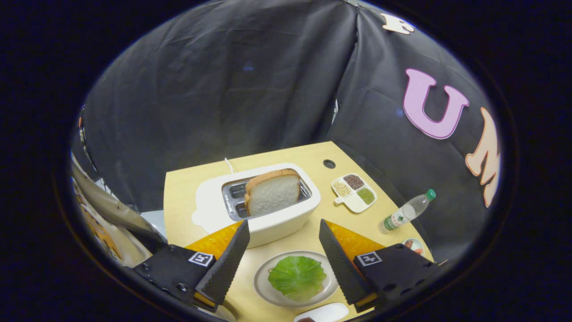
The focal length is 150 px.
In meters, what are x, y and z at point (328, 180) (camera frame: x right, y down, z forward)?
(0.142, 0.060, 0.525)

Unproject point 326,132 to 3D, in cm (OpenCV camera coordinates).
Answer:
(21.7, -23.4, 82.3)

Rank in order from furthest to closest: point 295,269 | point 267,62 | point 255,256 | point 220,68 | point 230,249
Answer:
point 267,62 → point 220,68 → point 255,256 → point 295,269 → point 230,249

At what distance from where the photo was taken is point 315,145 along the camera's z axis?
704 mm

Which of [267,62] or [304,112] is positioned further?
[304,112]

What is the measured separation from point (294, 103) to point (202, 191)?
0.66 meters

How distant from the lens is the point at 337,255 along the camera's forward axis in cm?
8.2

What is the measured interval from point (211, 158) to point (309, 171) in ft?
1.79

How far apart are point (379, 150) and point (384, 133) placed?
0.09 metres

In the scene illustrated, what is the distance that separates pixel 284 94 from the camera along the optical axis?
624 millimetres

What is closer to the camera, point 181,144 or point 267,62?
point 267,62

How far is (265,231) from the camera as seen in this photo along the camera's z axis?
0.703ft

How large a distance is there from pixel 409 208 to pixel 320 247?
0.27m

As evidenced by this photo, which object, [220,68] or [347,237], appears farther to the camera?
[220,68]

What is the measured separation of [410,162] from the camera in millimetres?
464

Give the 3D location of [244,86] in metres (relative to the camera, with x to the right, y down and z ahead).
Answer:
(-0.197, -0.400, 0.531)

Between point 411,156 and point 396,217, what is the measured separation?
1.059 feet

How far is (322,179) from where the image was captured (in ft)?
1.73

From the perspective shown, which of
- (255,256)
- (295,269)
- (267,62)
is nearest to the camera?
(295,269)

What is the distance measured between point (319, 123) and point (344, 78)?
338mm

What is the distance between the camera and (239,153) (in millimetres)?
781

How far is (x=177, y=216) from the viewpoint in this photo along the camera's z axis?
1.006 feet

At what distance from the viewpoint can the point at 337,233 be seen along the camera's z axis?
0.11 meters
